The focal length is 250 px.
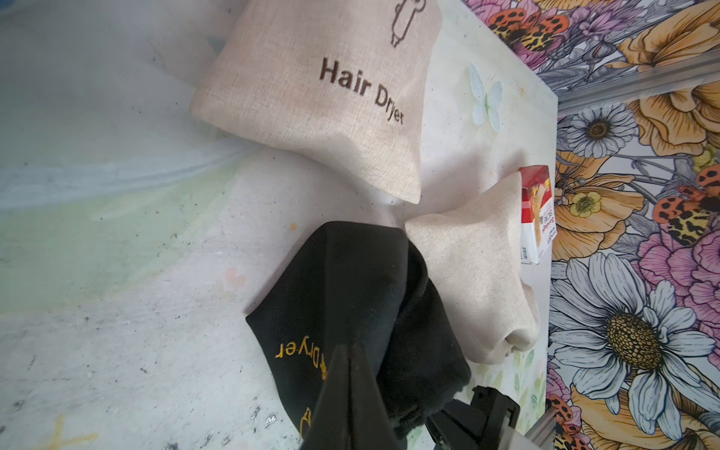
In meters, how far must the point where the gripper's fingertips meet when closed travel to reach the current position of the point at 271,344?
0.125

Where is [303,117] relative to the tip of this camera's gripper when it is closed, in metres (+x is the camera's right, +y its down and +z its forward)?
(-0.030, -0.109, 0.061)

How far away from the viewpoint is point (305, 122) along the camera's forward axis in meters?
0.157

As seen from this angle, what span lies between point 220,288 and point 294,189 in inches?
3.60

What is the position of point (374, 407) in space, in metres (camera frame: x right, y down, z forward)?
(0.006, 0.046, 0.066)

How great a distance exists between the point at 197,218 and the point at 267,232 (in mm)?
49

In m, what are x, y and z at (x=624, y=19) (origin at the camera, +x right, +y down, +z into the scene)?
(0.451, -0.306, 0.417)

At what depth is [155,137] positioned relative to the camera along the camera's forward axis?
0.529 ft

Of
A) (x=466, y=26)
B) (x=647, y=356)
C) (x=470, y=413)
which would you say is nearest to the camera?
(x=470, y=413)

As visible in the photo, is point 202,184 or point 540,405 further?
point 540,405

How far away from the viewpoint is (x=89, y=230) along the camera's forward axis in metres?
0.144

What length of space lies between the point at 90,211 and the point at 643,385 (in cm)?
92.8

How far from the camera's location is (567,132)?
66.8cm

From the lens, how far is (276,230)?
0.208 metres

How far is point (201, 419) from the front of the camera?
0.179m

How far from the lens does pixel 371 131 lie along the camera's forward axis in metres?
0.179

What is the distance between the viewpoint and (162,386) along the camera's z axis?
165 mm

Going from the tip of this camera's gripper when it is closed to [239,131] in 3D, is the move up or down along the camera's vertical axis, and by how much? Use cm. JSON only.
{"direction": "up", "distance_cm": 9.9}

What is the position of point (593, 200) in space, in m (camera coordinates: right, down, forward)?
(0.593, -0.039, 0.618)

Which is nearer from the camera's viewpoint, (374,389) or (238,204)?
(374,389)

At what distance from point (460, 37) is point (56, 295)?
1.575 feet

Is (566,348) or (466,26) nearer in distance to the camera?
(466,26)

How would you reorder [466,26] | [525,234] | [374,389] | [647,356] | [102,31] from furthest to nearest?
[647,356]
[525,234]
[466,26]
[102,31]
[374,389]

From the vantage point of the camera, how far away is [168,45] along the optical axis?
16.5 cm

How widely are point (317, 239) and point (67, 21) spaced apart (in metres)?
0.192

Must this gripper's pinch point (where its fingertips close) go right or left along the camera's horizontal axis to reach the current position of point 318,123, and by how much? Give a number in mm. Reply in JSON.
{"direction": "left", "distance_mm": 21}

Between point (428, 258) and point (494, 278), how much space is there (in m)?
0.073
